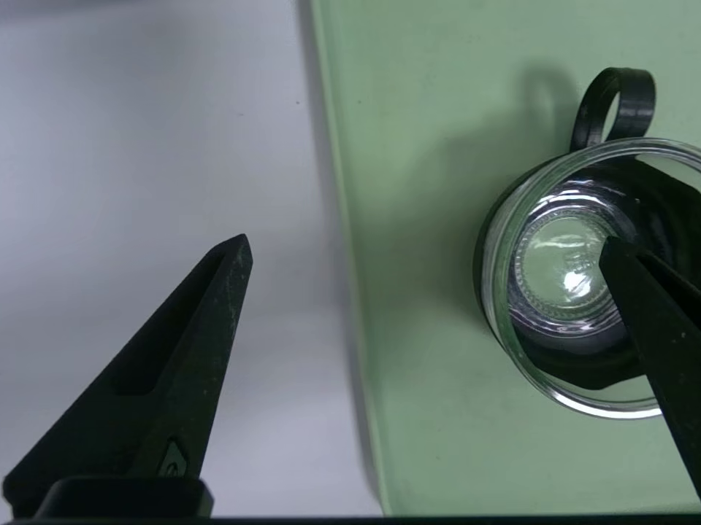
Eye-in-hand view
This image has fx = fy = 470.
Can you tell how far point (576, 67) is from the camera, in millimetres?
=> That's 162 mm.
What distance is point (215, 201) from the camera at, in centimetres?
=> I'd estimate 17.8 cm.
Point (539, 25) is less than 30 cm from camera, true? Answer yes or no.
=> Yes.
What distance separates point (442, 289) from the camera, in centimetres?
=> Looks like 17.3 cm.
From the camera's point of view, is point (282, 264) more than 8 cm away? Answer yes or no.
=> Yes.
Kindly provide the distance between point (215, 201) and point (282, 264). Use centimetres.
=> Roughly 3.4 cm.
